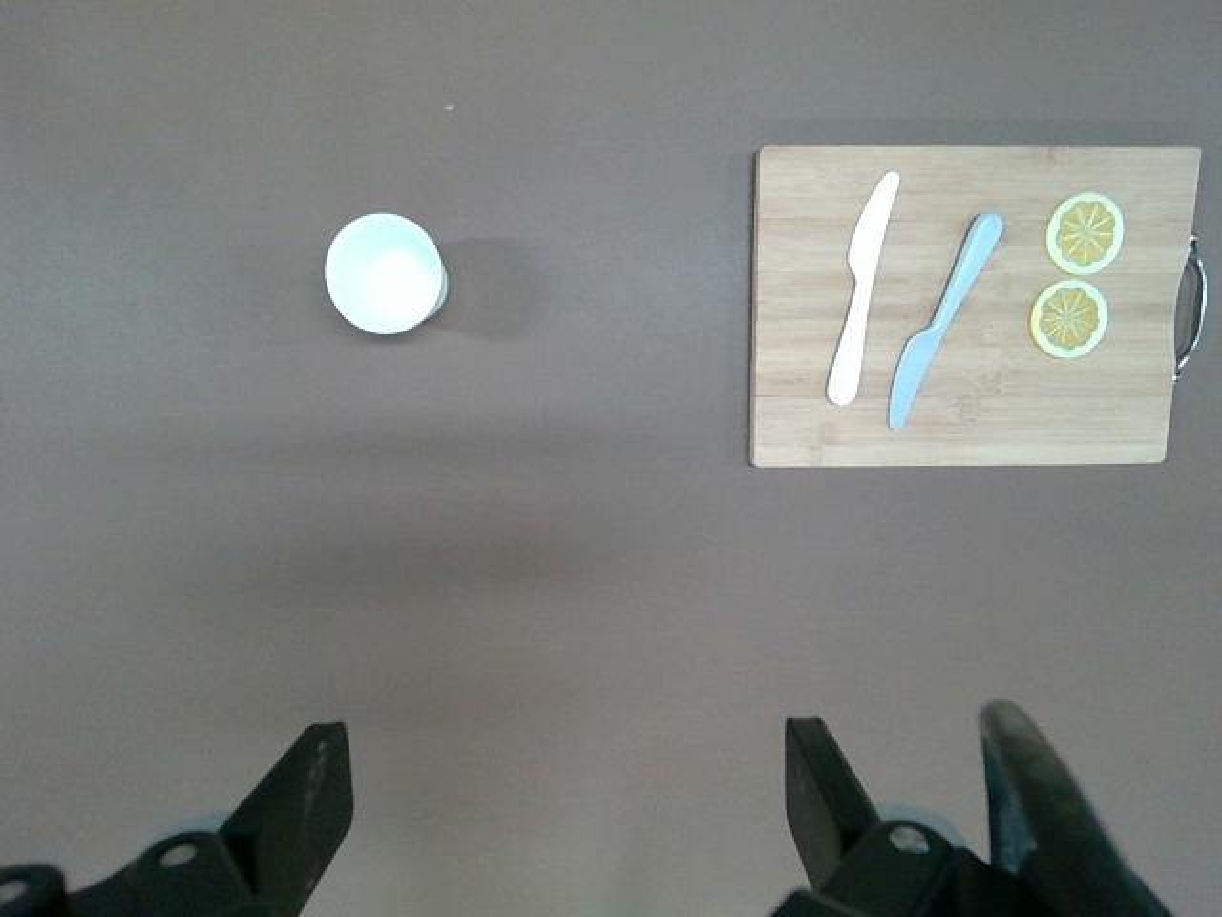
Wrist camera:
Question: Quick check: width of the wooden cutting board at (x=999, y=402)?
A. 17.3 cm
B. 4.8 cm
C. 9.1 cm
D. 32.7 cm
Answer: D

